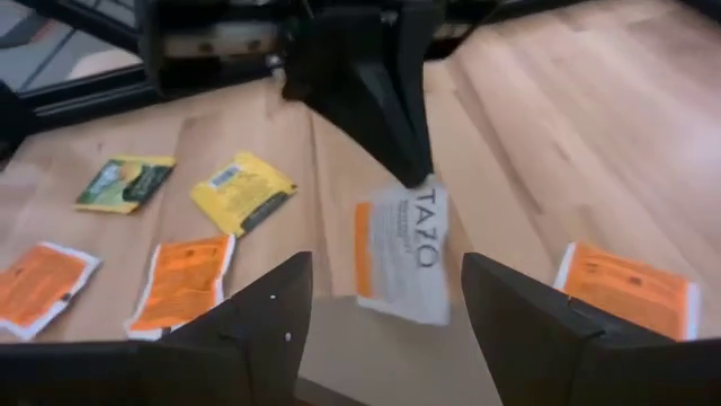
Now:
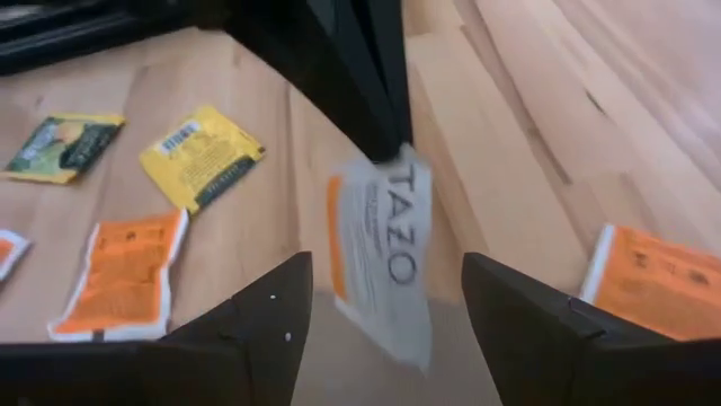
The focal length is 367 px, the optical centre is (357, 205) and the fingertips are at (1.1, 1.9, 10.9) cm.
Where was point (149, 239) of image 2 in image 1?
[206, 256]
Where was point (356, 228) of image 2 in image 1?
[388, 235]
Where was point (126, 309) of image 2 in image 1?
[189, 311]
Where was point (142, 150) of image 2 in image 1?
[192, 187]
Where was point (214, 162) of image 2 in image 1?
[255, 196]
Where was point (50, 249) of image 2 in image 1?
[118, 266]
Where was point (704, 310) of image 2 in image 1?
[642, 305]
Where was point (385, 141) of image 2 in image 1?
[414, 173]
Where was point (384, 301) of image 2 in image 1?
[413, 285]
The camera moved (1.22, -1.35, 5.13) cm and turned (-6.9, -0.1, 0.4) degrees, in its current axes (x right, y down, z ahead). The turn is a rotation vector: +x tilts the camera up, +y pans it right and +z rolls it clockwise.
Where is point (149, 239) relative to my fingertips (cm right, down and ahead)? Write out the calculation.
Match in image 1: (206, 256)
Lens distortion: small
Without the rotation = (206, 256) rotated by (6.9, 0.1, -0.4) degrees = (208, 212)
Shift in x = 208 - 149 = 59 px
Pixels from centre = 208 - 357 = -149 px
Depth = (focal length * move right - pixels from centre * move ahead) / shift = (367 * 1.22 - (-149) * 5.13) / 59 = (447.74 - (-764.37)) / 59 = 1212.11 / 59 = 20.5 cm
Right of the camera = (x - centre x) * depth / focal length = (149 - 357) * 20.5 / 367 = -11.6 cm
Down from the camera = (y - centre y) * depth / focal length = (239 - 205) * 20.5 / 367 = 1.9 cm
From the fingertips = (right, down, depth) - fingertips = (-11.6, 1.9, 20.5) - (1.1, 1.9, 10.9) = (-12.7, 0.0, 9.6) cm
Between the fingers? no
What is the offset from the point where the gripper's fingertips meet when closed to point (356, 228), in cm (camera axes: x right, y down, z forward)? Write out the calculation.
Match in image 1: (388, 235)
Lens distortion: small
Without the rotation = (388, 235) rotated by (6.9, 0.1, -0.4) degrees = (389, 191)
Shift in y = 191 - 228 = -37 px
Pixels from centre = 191 - 205 = -14 px
Depth = (focal length * move down - pixels from centre * move ahead) / shift = (367 * (-1.35) - (-14) * 5.13) / (-37) = (-495.45 - (-71.82)) / (-37) = -423.63 / (-37) = 11.4 cm
Right of the camera = (x - centre x) * depth / focal length = (356 - 357) * 11.4 / 367 = 0.0 cm
Down from the camera = (y - centre y) * depth / focal length = (228 - 205) * 11.4 / 367 = 0.7 cm
From the fingertips = (right, down, depth) - fingertips = (0.0, 0.7, 11.4) - (1.1, 1.9, 10.9) = (-1.1, -1.2, 0.5) cm
Between the fingers? maybe
